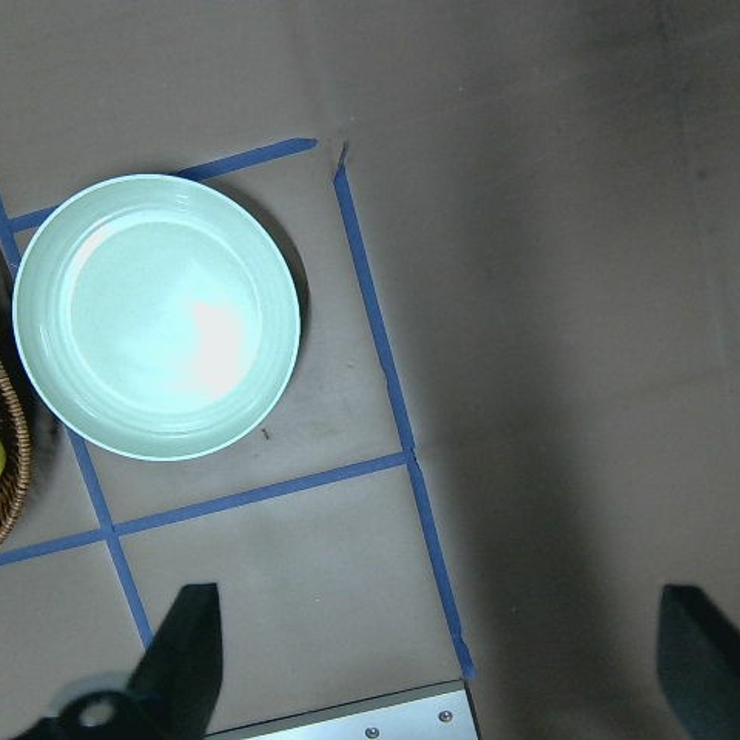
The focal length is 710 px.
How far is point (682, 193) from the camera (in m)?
0.499
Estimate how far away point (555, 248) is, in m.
0.504
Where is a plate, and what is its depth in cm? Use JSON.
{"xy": [156, 307], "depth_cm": 50.7}
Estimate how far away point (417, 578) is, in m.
0.547
